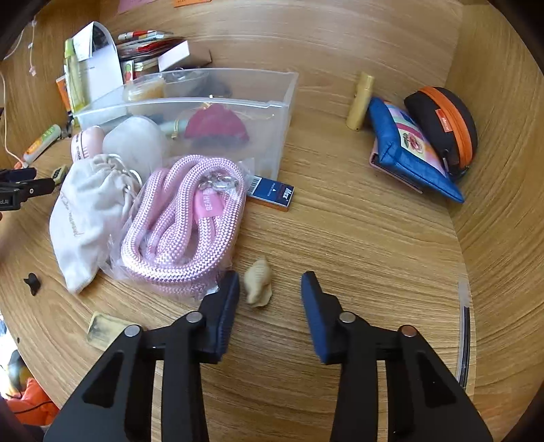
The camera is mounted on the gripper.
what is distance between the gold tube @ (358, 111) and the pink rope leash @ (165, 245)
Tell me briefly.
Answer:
12.5 inches or so.
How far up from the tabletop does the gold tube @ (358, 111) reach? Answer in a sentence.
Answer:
I'd say 3.8 inches.
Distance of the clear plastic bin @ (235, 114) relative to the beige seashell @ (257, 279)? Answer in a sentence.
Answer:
The distance is about 4.7 inches.
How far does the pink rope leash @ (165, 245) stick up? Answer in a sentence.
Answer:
It's 1.1 inches tall.
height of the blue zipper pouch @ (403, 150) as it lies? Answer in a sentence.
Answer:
It stands 2.7 inches high.
